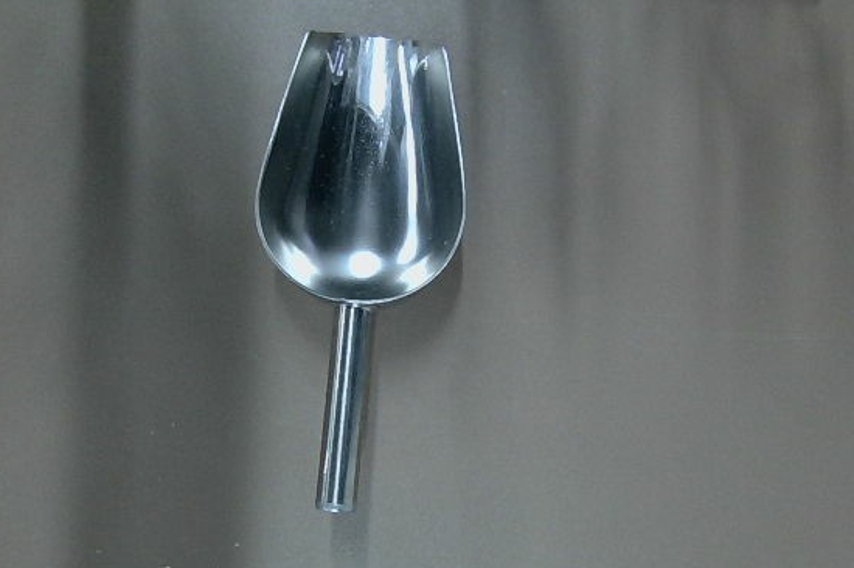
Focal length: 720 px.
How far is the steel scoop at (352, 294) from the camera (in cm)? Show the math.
Physical span ≈ 23.5 cm
Endpoints: (335, 513), (374, 36)
Apparent span = √((374 - 335)² + (513 - 36)²) = 479 px
Depth = focal length · physical span / apparent span = 720 · 23.5 / 479 = 35.3 cm
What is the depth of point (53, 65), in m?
0.36
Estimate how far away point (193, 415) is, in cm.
37.0
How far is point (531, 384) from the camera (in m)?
0.38
